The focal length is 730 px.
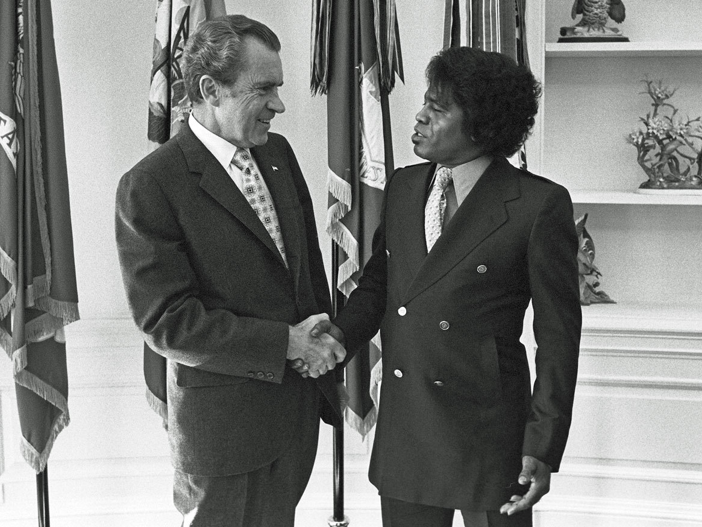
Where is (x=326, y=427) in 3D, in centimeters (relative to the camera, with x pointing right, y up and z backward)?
(-10, -65, -290)

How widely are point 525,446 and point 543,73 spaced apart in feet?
5.35

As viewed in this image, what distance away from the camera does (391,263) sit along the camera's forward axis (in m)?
1.68

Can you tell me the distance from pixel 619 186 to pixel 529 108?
154 centimetres

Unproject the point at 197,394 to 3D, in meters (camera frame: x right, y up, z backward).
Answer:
(-0.34, -0.29, -1.64)

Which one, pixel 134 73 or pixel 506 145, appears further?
pixel 134 73

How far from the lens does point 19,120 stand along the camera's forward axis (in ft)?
7.51

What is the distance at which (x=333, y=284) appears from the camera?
2580mm

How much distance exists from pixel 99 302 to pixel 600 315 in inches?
75.2

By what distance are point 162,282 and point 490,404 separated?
2.39 ft

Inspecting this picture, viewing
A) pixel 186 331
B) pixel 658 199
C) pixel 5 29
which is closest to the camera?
pixel 186 331

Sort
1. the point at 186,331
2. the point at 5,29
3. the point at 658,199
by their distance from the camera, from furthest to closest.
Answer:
the point at 658,199, the point at 5,29, the point at 186,331

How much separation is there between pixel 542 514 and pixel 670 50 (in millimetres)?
1797

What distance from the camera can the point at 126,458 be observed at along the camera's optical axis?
2.86 m

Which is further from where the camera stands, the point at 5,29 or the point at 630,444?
the point at 630,444

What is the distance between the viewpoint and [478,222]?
1.55 m

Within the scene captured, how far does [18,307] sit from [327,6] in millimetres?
1379

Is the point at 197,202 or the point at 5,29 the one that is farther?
the point at 5,29

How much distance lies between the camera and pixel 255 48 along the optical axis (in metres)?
1.61

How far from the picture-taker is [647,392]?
2.75m

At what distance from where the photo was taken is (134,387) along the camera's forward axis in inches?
112

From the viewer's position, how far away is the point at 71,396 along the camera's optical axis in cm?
281

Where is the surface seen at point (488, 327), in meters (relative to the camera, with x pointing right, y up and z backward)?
(0.29, -0.13, -1.54)
